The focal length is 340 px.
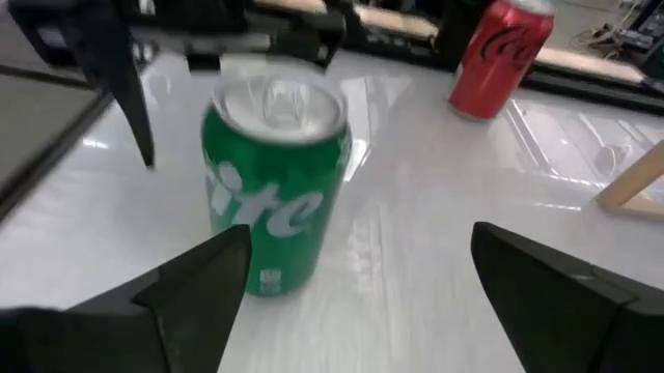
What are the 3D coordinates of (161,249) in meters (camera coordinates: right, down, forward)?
(-0.107, 0.040, 0.213)

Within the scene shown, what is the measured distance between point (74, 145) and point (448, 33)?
1.407ft

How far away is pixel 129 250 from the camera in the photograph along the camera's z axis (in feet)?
0.69

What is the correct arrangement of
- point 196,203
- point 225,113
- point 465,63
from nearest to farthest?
1. point 225,113
2. point 196,203
3. point 465,63

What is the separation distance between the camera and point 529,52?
1.063ft

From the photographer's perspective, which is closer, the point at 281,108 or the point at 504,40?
the point at 281,108

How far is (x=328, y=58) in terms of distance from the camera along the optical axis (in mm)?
239

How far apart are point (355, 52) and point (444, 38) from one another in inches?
4.66

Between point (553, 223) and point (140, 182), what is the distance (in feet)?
1.11

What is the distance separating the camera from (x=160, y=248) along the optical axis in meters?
0.21

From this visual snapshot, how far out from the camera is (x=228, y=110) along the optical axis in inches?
4.97

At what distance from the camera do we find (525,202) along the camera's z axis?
1.003 ft

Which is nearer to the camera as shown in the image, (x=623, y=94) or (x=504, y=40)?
(x=504, y=40)

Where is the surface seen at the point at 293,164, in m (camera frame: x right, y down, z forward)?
(-0.014, -0.008, 0.126)

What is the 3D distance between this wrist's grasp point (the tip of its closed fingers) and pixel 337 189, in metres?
0.05

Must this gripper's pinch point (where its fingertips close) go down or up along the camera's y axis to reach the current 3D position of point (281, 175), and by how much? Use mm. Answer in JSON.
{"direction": "up", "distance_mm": 22}

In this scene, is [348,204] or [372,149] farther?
[372,149]

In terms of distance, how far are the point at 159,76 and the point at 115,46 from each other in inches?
7.22

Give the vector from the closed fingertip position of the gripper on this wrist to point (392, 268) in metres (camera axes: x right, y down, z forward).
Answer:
(0.032, 0.039, 0.124)

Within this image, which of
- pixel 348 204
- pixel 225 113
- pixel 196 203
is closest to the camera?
pixel 225 113

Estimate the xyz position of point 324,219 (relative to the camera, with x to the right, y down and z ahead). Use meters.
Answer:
(-0.003, 0.016, 0.162)

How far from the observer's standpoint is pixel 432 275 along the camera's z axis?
9.26 inches

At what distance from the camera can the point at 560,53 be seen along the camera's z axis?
0.58 meters

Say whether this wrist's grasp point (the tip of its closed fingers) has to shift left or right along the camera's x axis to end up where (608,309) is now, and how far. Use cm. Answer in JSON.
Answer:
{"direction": "right", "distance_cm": 4.0}

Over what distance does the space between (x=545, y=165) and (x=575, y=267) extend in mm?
328

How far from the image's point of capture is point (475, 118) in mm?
381

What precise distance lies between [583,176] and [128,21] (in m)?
0.42
